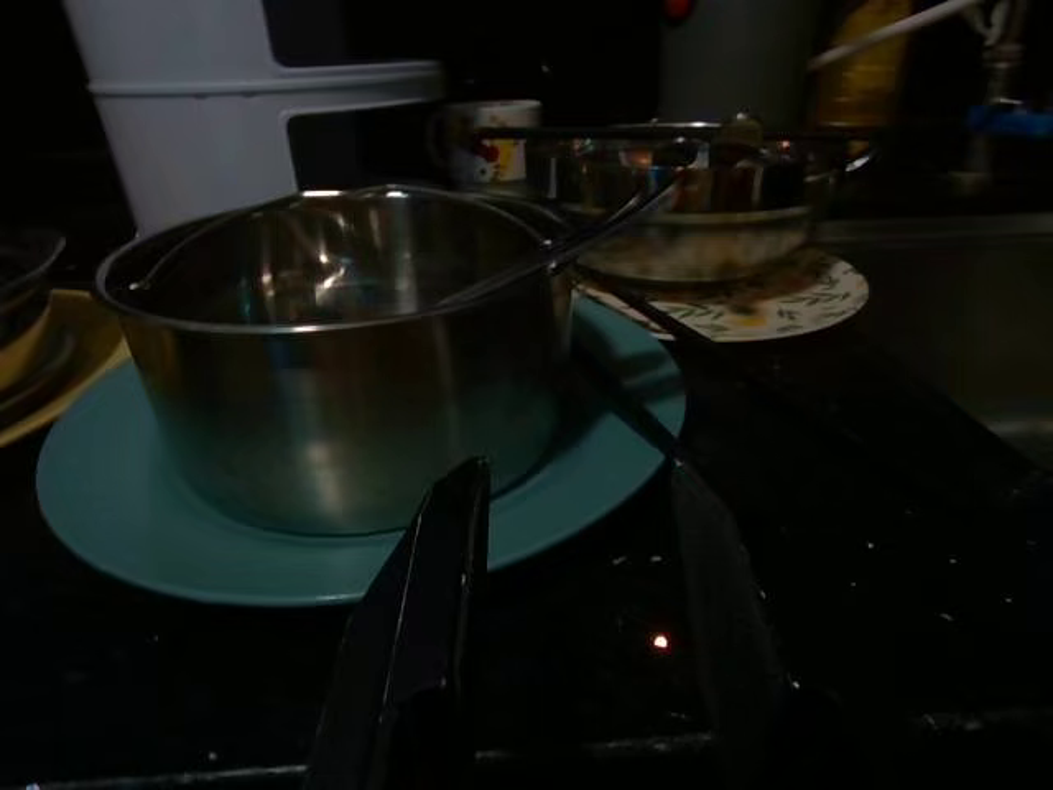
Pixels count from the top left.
| the pot at (313, 387) span across | 12.4 cm |
| distance camera to the small cartoon mug | 55.1 cm |
| estimated depth of the pot at (313, 387) | 16.9 cm |
